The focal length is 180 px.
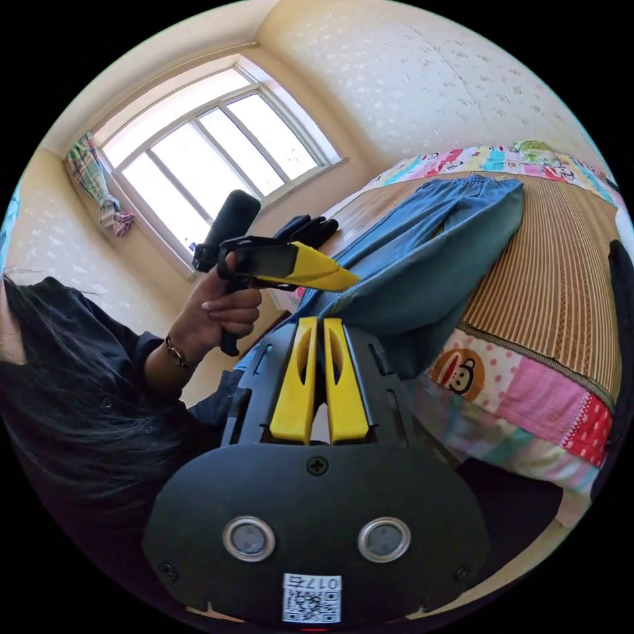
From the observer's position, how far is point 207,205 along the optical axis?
48.57 inches

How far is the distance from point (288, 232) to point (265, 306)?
1.08 meters

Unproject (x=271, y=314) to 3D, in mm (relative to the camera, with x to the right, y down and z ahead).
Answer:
(-436, -87, 1761)

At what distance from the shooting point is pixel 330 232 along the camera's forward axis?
0.74m

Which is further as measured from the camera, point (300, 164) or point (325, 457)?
point (300, 164)

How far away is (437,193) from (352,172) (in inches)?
57.28

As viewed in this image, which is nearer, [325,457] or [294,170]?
[325,457]

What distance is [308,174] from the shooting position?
143.8 cm

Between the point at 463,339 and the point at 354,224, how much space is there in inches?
26.14

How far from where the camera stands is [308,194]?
1.41 metres

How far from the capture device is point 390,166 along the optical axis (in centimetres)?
130.6

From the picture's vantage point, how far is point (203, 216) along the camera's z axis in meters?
1.24

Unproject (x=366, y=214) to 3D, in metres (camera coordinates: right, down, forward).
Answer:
(0.219, -0.473, 0.708)

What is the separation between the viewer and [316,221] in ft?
2.33

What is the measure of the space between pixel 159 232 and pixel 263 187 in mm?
995

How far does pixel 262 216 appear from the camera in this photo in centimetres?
136.6

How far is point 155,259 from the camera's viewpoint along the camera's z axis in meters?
1.08

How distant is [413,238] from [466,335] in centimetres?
26.1

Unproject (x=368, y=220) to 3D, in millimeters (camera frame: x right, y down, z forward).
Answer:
(211, -411, 652)

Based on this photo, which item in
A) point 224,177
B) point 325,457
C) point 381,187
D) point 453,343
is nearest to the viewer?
point 325,457

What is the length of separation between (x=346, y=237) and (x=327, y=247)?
0.280 ft

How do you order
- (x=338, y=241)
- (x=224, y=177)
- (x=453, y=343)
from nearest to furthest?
(x=453, y=343) < (x=338, y=241) < (x=224, y=177)

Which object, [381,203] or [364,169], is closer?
[381,203]
